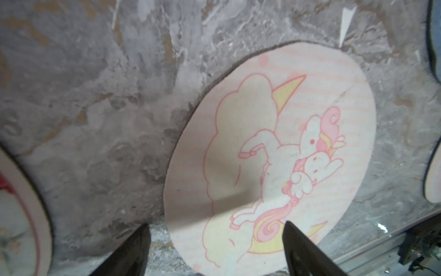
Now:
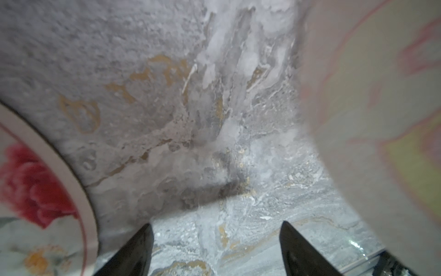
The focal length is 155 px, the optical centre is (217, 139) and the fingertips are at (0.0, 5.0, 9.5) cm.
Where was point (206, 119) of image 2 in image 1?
[153, 65]
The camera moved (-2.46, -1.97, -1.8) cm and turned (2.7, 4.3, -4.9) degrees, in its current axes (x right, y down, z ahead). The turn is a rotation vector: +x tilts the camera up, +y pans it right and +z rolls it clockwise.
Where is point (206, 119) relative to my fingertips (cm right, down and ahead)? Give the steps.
In image 1: (153, 65)
Lens distortion: small
With the camera's turn undone = (153, 65) rotated by (-2.7, -4.3, 4.9) degrees = (147, 66)
Shift in x = 147 - 206 = -59 px
Pixels from centre = 147 - 217 = -70 px
Depth = (focal length * move right - pixels from centre * move ahead) / shift = (155 * (-2.46) - (-70) * (-1.8)) / (-59) = (-381.3 - 126) / (-59) = -507.3 / (-59) = 8.6 cm
Right of the camera = (x - centre x) * depth / focal length = (206 - 217) * 8.6 / 155 = -0.6 cm
Down from the camera = (y - centre y) * depth / focal length = (119 - 139) * 8.6 / 155 = -1.1 cm
From the fingertips = (right, down, depth) - fingertips = (-0.6, -1.1, 8.6) - (0.0, 5.0, 9.5) = (-0.6, -6.1, -0.9) cm
Between the fingers? no
